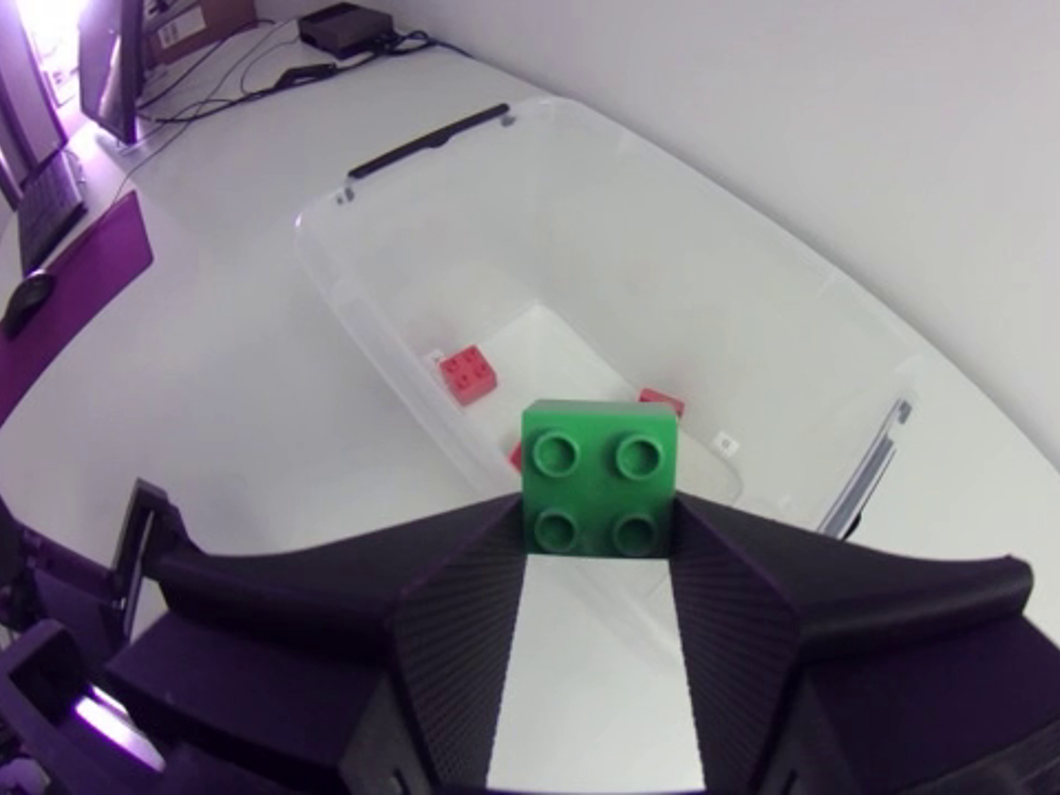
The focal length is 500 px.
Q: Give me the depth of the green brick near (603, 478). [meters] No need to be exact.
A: 0.09 m from the camera.
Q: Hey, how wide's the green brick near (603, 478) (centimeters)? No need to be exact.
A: I'd estimate 3 cm.
